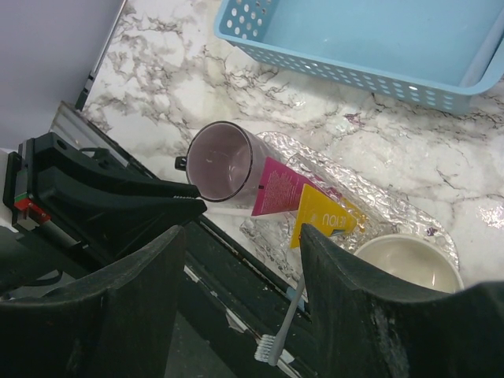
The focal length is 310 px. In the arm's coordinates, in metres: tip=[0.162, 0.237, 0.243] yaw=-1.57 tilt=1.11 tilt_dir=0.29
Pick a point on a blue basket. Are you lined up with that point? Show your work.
Blue basket: pixel (349, 42)
Where the gripper would land if lowered vertically: (344, 235)
Offset right in the picture ~ 0.014 m
Offset up in the picture ~ 0.228 m
Picture right, in the arm's axes = (cos(yaw), sin(yaw)) = (cos(-1.57), sin(-1.57)) = (0.001, -1.000)
Picture up, in the arm's axes = (-sin(yaw), cos(yaw)) = (1.000, 0.001)
Move = offset right * picture right + offset up * picture up = 0.014 * (0.001, -1.000) + 0.228 * (1.000, 0.001) = (0.228, -0.014) m
Target = tip + move = (0.162, 0.237) + (0.228, -0.014) = (0.390, 0.223) m
Length of the move = sqrt(0.228**2 + (-0.014)**2) = 0.228 m
Lined up (within 0.02 m)? 0.228 >= 0.02, so no
